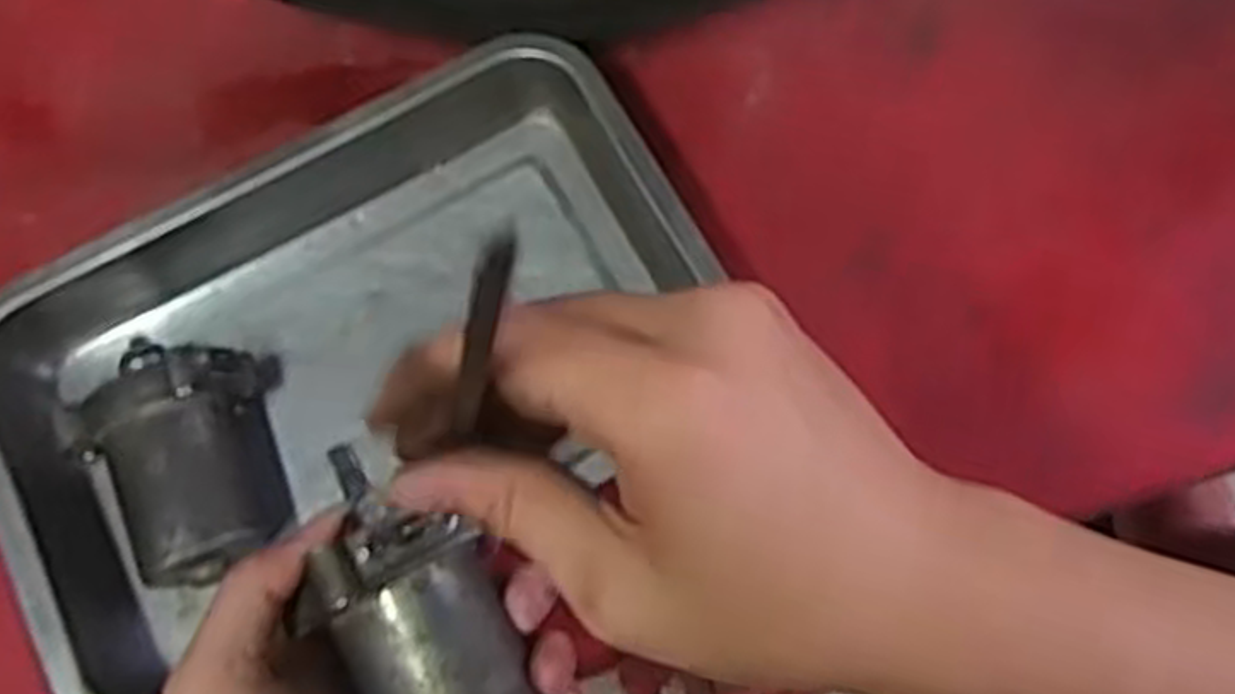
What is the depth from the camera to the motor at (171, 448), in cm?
52.1
